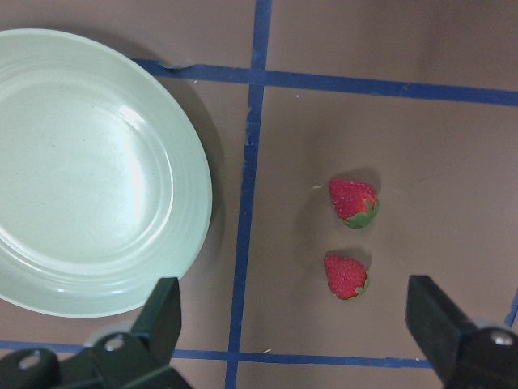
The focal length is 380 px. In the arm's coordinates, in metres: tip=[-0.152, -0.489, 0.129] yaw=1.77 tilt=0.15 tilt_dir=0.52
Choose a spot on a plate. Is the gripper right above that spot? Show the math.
Plate: pixel (107, 194)
Going straight down, the gripper lands at: (276, 188)
Error right in the picture ≈ -0.119 m
Error up in the picture ≈ 0.003 m
Picture right, in the arm's axes = (cos(yaw), sin(yaw)) = (cos(1.77), sin(1.77)) = (-0.198, 0.980)
Picture up, in the arm's axes = (-sin(yaw), cos(yaw)) = (-0.980, -0.198)
Move = error right × picture right + error up × picture up = -0.119 × (-0.198, 0.980) + 0.003 × (-0.980, -0.198) = (0.021, -0.117) m
Target = tip + move = (-0.152, -0.489) + (0.021, -0.117) = (-0.131, -0.606) m
Distance to move = √(0.021² + (-0.117)²) = 0.119 m
Lined up (within 0.02 m)? 0.119 ≥ 0.02, so no
